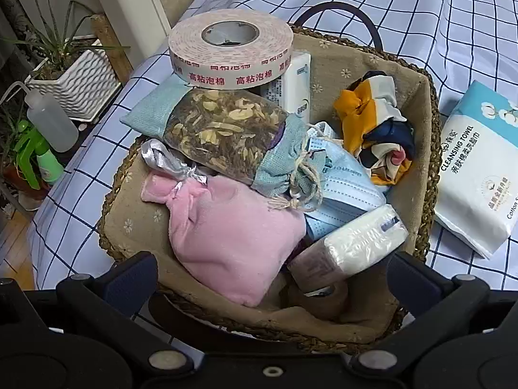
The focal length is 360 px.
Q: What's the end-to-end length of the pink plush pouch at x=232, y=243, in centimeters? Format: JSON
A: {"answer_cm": 9.8}
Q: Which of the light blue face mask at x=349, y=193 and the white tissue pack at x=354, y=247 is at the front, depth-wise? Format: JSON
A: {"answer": "white tissue pack"}
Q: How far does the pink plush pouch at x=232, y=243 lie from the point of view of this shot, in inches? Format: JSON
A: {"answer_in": 7.7}
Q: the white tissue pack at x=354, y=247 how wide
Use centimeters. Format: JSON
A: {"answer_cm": 2.6}
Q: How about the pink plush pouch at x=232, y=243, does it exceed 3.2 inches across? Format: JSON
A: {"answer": false}
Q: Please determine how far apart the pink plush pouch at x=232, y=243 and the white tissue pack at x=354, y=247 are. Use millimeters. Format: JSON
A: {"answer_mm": 67}
